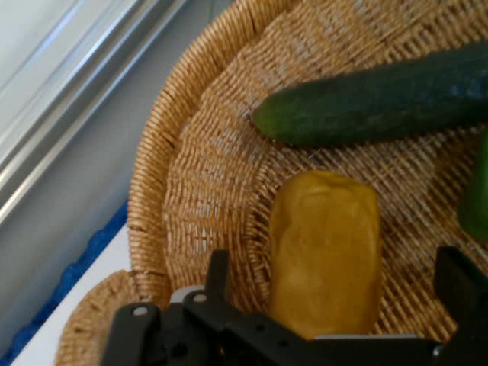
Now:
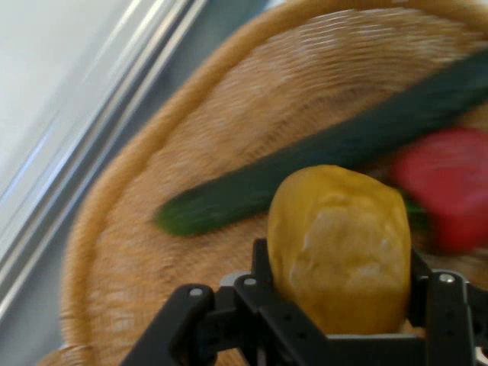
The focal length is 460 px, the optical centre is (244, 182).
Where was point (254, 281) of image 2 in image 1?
on the gripper
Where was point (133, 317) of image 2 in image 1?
[215, 238]
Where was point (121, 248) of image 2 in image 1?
[206, 146]
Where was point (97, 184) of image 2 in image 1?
[190, 49]
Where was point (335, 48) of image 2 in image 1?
out of view
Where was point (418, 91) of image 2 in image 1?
out of view
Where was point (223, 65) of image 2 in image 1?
out of view
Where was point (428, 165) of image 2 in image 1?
out of view
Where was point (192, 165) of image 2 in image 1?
[311, 46]
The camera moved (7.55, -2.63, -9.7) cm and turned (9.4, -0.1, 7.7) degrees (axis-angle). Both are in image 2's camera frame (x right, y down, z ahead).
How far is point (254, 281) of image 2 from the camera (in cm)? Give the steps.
In image 1: it moves with the camera, so can't triangulate
Depth ≈ 13.5 cm
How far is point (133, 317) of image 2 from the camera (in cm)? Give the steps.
In image 1: (215, 238)
Lens distortion: small
Without the rotation = (215, 238) rotated by (-9.4, 0.1, -7.7) degrees = (228, 320)
Shift in x = 228 - 133 = 95 px
Pixels from centre = 228 - 244 = -16 px
Depth = (focal length * move right - pixels from centre * move ahead) / shift = (460 * 7.55 - (-16) * (-9.7)) / 95 = (3473 - 155.2) / 95 = 3317.8 / 95 = 34.9 cm
